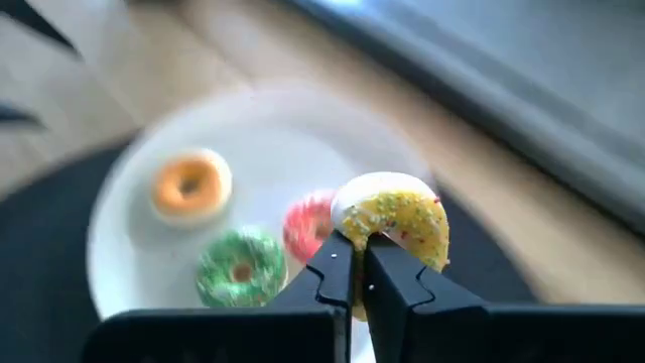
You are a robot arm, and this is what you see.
If you nudge a selection box from the orange donut at <191, 187> to the yellow sprinkled donut at <404, 218> on this image using arrow keys, do you press left or right?
Answer: right
If the image were flipped left-to-right, on which side of the yellow sprinkled donut at <404, 218> would the orange donut at <191, 187> be, right or left?
Answer: right
Considering only the orange donut at <191, 187> and the yellow sprinkled donut at <404, 218>, is the orange donut at <191, 187> in the background or the foreground?
Answer: the background
Suppose a radar at the camera lens pinged once. Would the echo off the orange donut at <191, 187> arrive before the echo off the yellow sprinkled donut at <404, 218>?
Answer: no
